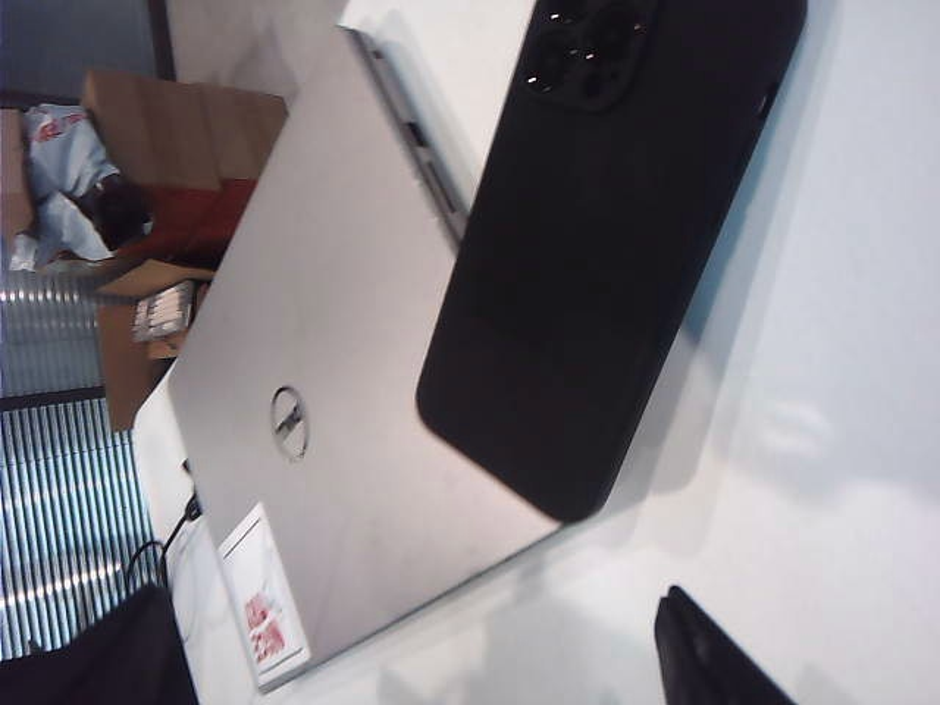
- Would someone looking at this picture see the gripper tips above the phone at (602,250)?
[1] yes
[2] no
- 2
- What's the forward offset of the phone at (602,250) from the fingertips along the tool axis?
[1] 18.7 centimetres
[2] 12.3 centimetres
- 2
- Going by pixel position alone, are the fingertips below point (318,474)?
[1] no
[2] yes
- 2
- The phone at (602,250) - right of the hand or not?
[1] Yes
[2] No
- 1
